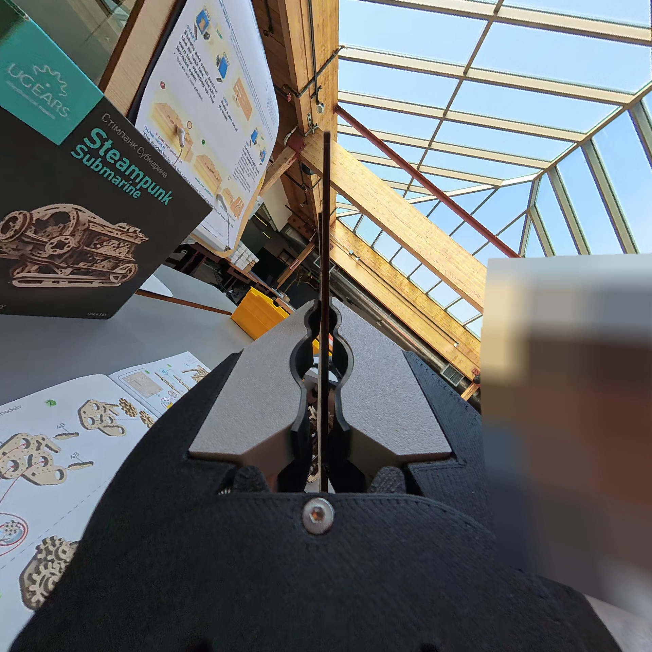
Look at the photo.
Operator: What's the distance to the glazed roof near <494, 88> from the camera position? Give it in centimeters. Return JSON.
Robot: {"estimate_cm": 416.2}
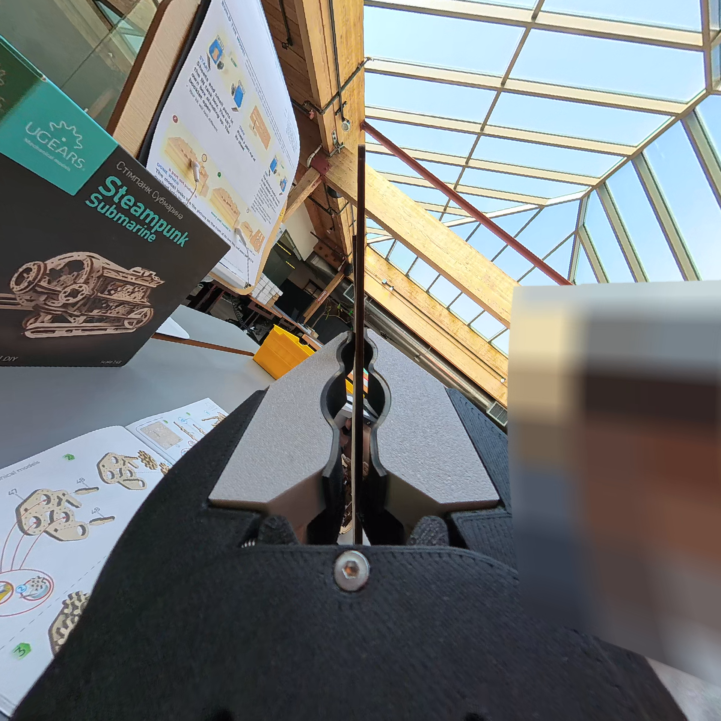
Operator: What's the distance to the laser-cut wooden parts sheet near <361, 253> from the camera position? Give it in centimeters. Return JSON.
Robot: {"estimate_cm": 13.6}
